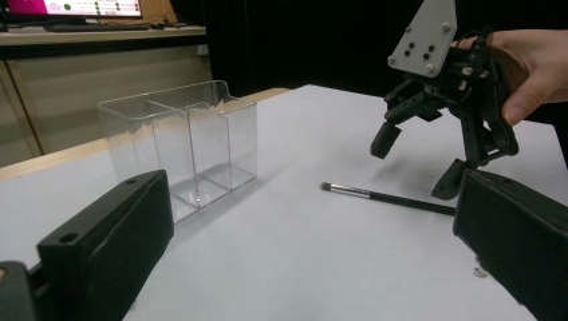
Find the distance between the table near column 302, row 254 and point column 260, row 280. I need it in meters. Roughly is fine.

0.04 m or so.

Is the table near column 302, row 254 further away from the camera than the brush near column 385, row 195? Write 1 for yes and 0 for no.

0

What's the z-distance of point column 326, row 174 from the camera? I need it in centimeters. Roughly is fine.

Somewhere near 34 cm.

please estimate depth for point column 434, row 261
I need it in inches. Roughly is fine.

It's 9 in away.

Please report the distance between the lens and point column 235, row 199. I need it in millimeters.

It's 292 mm away.

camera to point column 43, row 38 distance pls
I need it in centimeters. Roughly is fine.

That's 111 cm.

